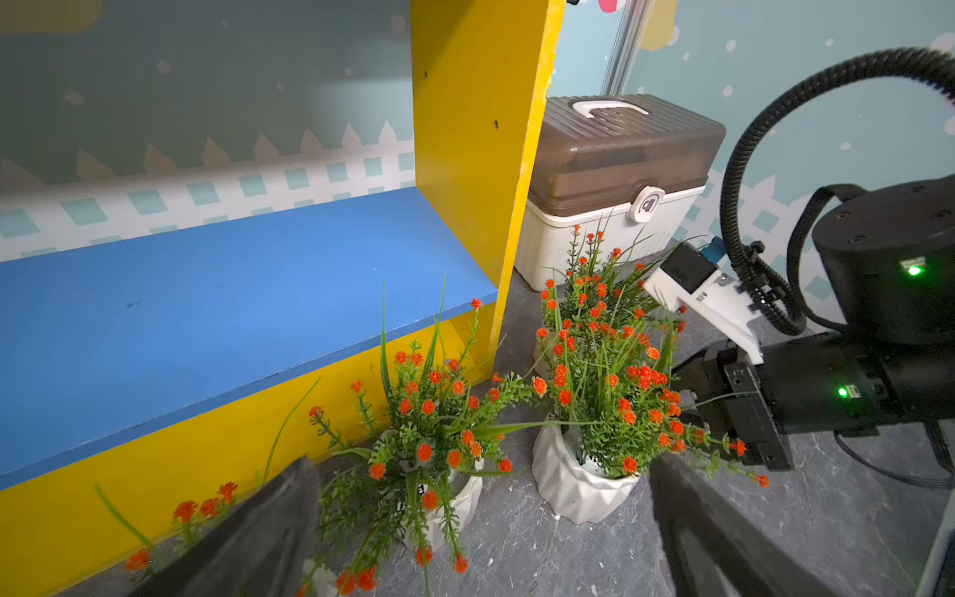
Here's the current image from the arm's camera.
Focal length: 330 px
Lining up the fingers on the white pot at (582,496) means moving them three inches right and seven inches down.
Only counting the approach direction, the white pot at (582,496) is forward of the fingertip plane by four inches.
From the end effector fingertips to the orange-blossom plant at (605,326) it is eight inches.
